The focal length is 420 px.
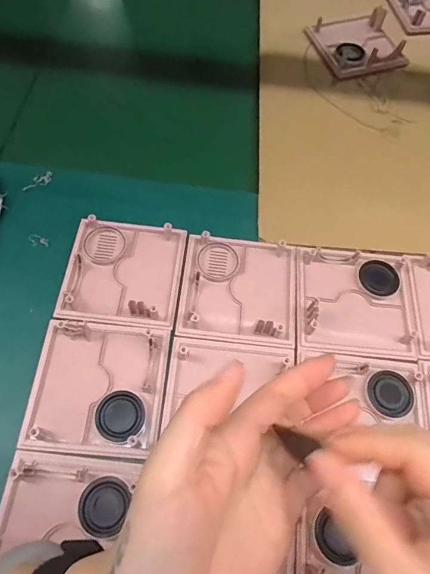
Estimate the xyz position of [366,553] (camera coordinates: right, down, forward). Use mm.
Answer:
(63, 111, 180)

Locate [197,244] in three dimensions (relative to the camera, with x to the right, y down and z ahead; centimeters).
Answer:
(-1.8, -4.3, 42.0)

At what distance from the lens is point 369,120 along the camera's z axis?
20.27 inches

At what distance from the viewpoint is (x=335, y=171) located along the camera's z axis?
47.3cm

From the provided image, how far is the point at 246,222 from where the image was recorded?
0.451m

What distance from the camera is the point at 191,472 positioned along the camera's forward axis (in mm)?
167

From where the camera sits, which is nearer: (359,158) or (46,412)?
(46,412)

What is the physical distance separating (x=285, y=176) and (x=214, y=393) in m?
0.343

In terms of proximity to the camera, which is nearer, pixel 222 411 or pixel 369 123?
pixel 222 411

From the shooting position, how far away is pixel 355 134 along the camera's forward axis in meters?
0.502

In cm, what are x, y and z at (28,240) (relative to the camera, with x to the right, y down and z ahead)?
(-18.6, -4.6, 41.8)

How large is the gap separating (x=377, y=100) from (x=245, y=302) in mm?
339

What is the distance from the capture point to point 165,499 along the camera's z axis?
157 mm

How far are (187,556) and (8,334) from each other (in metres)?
0.294

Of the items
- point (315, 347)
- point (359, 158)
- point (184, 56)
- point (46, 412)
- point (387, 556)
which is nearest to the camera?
point (387, 556)

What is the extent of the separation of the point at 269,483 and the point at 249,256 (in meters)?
0.245

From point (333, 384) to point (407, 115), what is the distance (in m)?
0.424

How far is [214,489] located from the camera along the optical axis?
0.583ft

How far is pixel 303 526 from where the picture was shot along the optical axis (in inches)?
12.59

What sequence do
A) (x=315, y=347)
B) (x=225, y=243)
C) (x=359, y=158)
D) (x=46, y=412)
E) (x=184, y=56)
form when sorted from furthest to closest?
(x=184, y=56) > (x=359, y=158) > (x=225, y=243) > (x=315, y=347) > (x=46, y=412)

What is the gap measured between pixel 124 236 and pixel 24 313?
0.390 feet

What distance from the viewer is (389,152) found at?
0.492 m

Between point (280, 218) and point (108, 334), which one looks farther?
point (280, 218)
